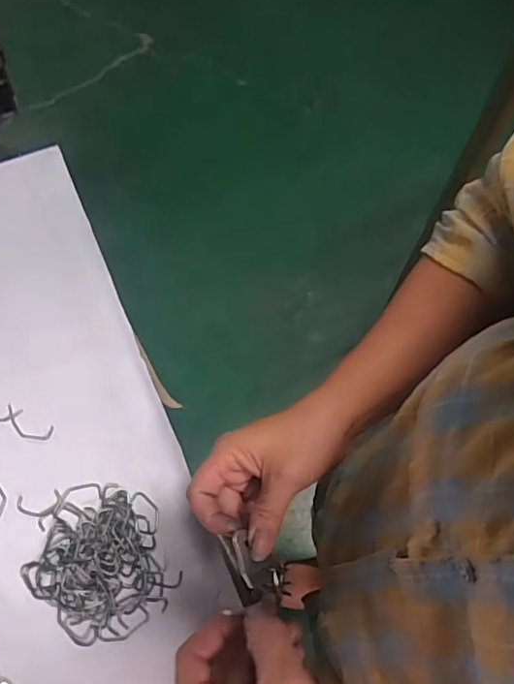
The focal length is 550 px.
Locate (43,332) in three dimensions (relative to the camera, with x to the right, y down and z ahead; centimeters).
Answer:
(-19.1, -0.8, 48.5)

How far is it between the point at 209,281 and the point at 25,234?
2.990 ft

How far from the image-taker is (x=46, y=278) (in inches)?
19.98

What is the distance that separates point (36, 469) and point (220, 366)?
34.00 inches

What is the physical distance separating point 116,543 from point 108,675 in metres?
0.092

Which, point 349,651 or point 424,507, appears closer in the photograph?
point 424,507

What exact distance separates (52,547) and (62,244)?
278 mm

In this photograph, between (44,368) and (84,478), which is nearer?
(84,478)

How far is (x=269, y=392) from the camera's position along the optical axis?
4.085 feet

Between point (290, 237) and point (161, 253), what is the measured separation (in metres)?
0.340

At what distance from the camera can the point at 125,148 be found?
5.971 feet

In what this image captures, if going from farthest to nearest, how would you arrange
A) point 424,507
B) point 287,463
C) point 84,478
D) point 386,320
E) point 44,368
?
point 44,368, point 84,478, point 386,320, point 287,463, point 424,507

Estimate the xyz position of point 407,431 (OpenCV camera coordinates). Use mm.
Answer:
(90, 55, 333)

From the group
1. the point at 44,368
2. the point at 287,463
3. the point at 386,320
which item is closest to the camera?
the point at 287,463

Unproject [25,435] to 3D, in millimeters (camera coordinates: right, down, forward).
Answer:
(-190, 77, 436)

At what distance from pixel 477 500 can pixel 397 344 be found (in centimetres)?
14.9

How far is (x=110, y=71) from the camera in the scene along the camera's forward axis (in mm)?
1655

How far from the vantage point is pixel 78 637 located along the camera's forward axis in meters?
0.372

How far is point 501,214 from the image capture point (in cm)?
35.9

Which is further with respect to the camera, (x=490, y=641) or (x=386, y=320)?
(x=386, y=320)

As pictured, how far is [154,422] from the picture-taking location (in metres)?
0.447

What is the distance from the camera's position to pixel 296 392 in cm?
125.7

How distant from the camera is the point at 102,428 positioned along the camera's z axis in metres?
0.444
